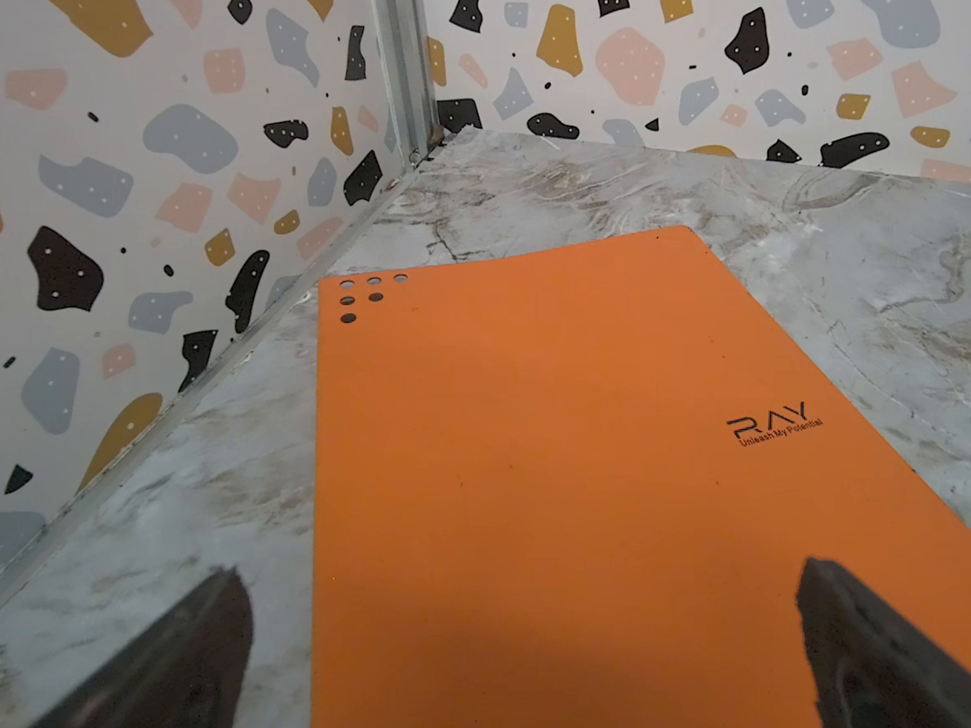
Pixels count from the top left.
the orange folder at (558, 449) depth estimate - 24.1 cm
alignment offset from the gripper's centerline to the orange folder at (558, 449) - right: 1.7 cm, then down: 8.0 cm
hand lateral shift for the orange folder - right: 1.7 cm
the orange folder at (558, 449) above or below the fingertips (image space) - above
